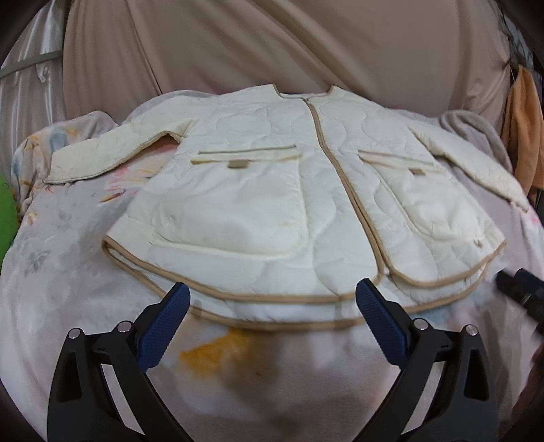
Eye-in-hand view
**Question:** Would you say the point at column 142, row 138 or the point at column 278, row 260 is farther from the camera? Reply in plain English.
**Answer:** It's the point at column 142, row 138.

**Question:** which is nearer, the point at column 249, row 218 or the point at column 419, row 132
Reply in plain English.
**Answer:** Closer: the point at column 249, row 218

**Question:** From where this photo was taken, how far away is the point at column 134, row 109? [centimeters] Reply in plain English.
**Answer:** Around 47.2 centimeters.

**Question:** How far is the point at column 323, row 72 from me, looking through this camera? [centimeters] Reply in plain English.
**Answer:** It's roughly 45.2 centimeters from the lens.

**Question:** How far does the camera sit from the point at column 158, row 266? [centimeters] Reply in plain English.
**Answer:** Around 15.6 centimeters.

